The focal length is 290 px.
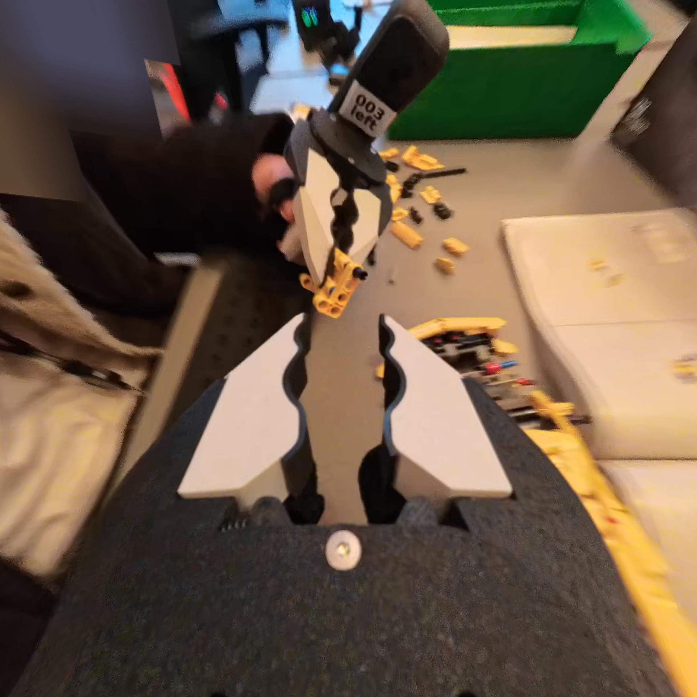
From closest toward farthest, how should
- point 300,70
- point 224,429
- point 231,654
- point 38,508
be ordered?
1. point 231,654
2. point 224,429
3. point 38,508
4. point 300,70

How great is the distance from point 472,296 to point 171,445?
0.968ft

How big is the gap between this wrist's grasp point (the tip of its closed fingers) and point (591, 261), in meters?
0.30

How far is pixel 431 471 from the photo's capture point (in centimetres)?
6.6

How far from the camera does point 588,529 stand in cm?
5.6

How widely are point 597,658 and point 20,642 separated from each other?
304 millimetres

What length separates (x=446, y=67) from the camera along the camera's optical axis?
34.7 cm

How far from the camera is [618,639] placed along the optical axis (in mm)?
43

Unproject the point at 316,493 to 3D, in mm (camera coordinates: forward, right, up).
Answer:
(228, -25, -113)

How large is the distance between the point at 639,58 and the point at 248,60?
1200 millimetres

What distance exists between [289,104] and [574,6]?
44.3 cm

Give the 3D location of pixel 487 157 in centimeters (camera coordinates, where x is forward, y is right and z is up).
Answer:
(40.1, 19.1, 26.2)

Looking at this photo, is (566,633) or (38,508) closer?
(566,633)

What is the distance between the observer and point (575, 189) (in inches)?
14.12

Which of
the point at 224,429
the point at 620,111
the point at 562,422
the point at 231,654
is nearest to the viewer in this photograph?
the point at 231,654

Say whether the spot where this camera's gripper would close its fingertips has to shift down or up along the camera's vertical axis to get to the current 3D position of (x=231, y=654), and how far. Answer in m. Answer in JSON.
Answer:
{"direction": "down", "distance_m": 0.056}

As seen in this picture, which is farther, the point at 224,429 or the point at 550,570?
the point at 224,429

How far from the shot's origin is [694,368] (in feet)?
0.73

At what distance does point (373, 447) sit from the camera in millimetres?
241

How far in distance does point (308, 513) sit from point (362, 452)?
0.06 metres

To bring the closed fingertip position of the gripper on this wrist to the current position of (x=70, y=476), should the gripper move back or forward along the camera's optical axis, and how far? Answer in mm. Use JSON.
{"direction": "forward", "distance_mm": 94}

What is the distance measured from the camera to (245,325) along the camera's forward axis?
0.28m

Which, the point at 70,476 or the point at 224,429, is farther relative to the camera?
the point at 70,476

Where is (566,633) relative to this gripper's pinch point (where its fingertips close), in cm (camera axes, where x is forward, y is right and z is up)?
(-11.1, 3.1, -5.5)

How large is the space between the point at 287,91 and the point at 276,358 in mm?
635

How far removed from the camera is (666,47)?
490mm

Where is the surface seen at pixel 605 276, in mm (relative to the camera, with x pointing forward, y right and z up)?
(293, 257, 72)
